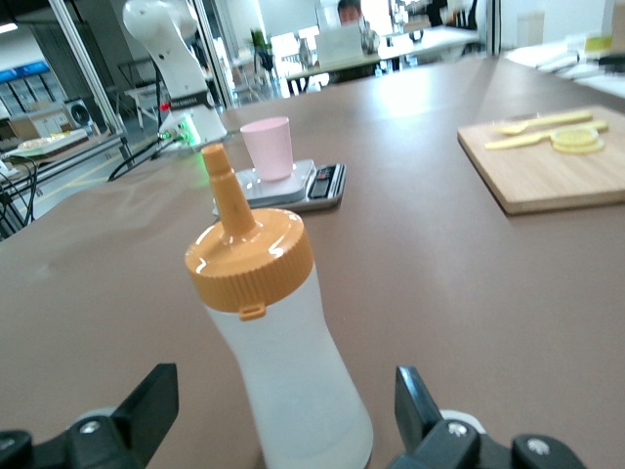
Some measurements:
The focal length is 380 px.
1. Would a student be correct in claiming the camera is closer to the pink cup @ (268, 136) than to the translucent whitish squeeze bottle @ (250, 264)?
No.
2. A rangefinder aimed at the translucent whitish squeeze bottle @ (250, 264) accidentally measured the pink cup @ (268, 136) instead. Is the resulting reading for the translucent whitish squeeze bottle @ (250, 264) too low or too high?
Too high.
